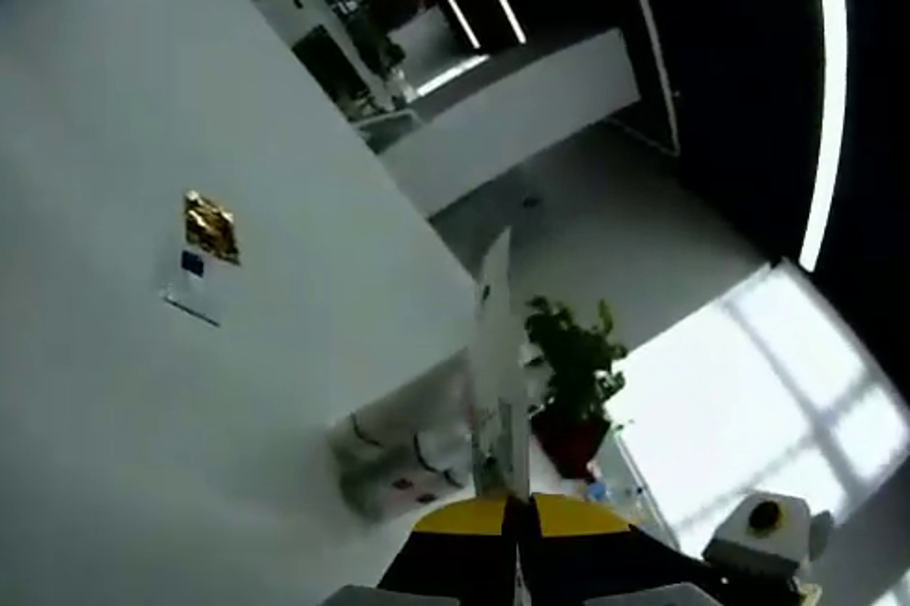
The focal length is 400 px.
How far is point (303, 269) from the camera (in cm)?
40.7
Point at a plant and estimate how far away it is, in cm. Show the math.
Location: (579, 353)
Opposite edges: (576, 323), (576, 422)
Apparent size = 422 - 323 = 99 px
Actual size ≈ 27.2 cm
Depth = focal length · actual size / apparent size = 400 · 27.2 / 99 = 109.9 cm
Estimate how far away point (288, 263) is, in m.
0.379
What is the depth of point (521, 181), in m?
3.745
